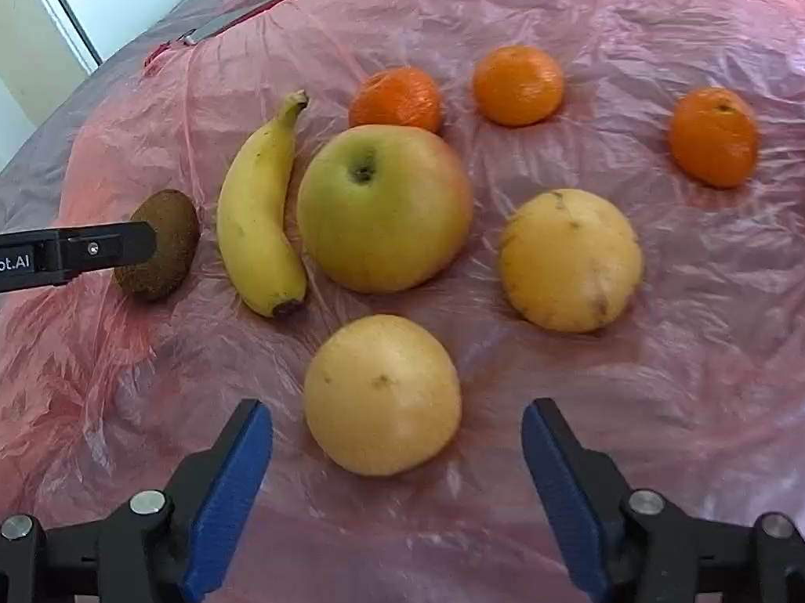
* **the yellow citrus fruit distance to camera:** 136 mm.
* **width across the yellow citrus fruit:** 50 mm.
